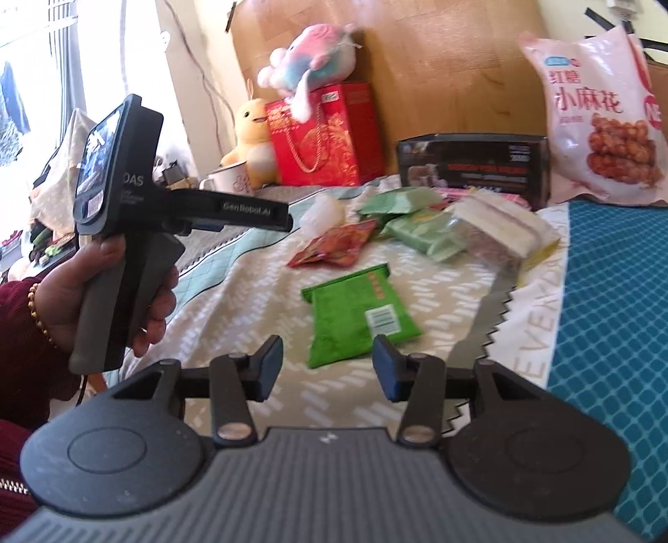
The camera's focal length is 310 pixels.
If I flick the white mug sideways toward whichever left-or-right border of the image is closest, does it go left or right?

Left.

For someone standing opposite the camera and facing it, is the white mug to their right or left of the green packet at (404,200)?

Right.

